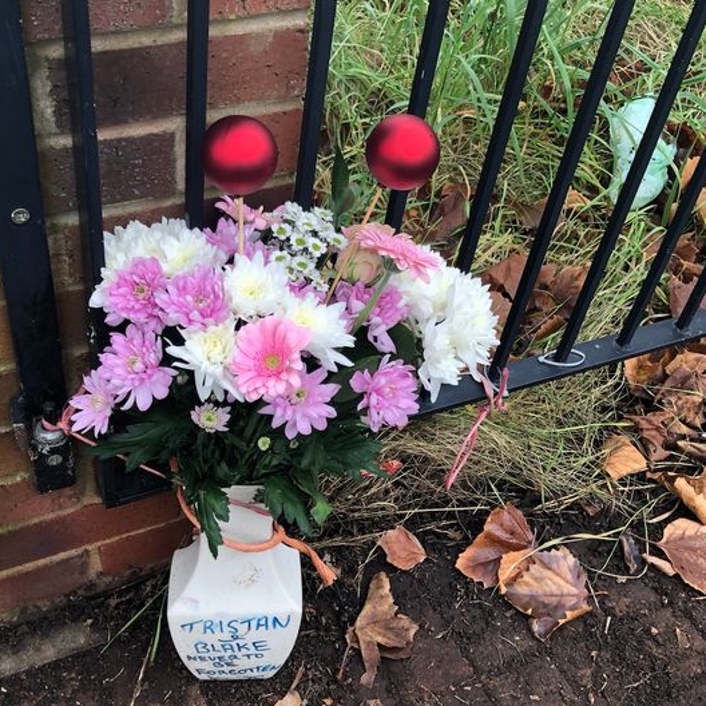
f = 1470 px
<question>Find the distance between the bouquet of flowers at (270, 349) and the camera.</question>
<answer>around 109.2 centimetres</answer>
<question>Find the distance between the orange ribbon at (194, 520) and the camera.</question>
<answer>around 129.4 centimetres</answer>
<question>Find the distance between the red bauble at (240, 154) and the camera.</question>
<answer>around 107.8 centimetres</answer>
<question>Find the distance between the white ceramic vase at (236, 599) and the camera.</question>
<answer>around 135.4 centimetres</answer>
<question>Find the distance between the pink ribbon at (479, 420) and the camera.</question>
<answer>around 130.0 centimetres</answer>
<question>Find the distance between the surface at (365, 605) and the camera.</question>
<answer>around 152.1 centimetres</answer>
